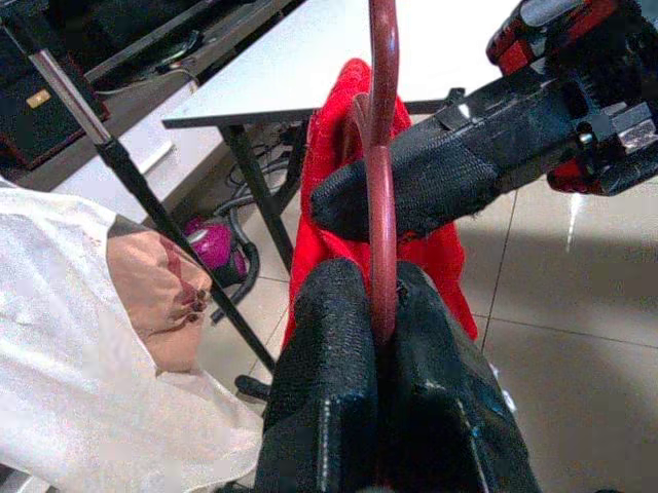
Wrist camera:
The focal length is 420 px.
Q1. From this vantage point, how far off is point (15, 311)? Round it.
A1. Approx. 41 cm.

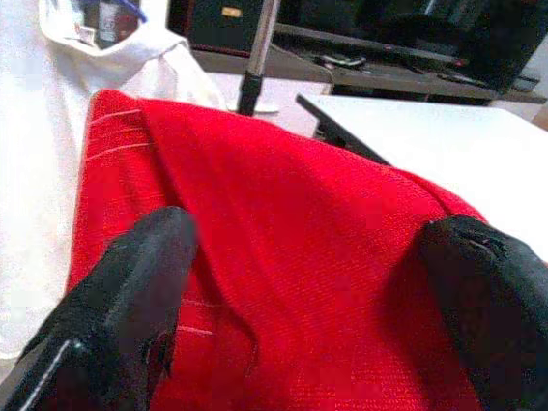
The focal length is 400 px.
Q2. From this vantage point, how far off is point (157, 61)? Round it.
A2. Approx. 39 cm.

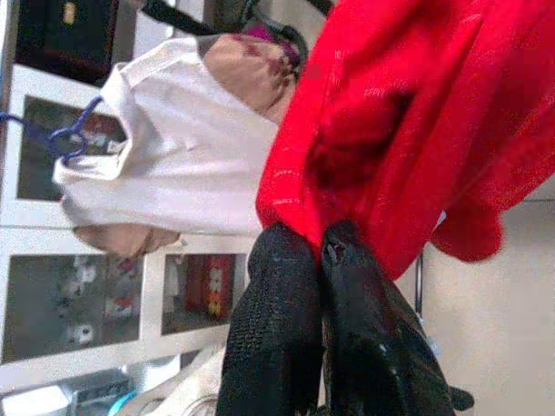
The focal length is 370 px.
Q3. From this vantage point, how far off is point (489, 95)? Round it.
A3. Approx. 9 cm.

